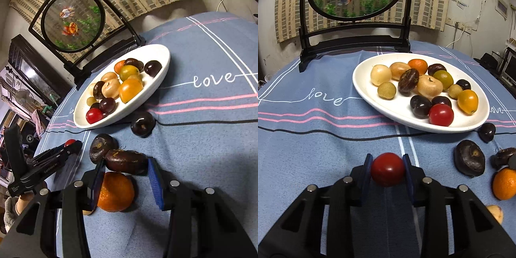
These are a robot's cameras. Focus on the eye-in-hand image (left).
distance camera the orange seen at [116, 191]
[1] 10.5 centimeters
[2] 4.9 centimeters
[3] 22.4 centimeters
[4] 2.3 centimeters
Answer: 1
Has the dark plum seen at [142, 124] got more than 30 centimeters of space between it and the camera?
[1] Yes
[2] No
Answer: 2
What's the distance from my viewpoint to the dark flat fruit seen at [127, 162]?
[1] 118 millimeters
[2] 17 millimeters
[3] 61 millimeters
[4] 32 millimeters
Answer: 1
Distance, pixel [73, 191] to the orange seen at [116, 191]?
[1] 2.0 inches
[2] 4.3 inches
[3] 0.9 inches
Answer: 1
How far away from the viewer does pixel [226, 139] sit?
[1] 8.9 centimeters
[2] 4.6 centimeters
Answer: 1
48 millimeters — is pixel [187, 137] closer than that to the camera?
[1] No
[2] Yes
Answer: 1
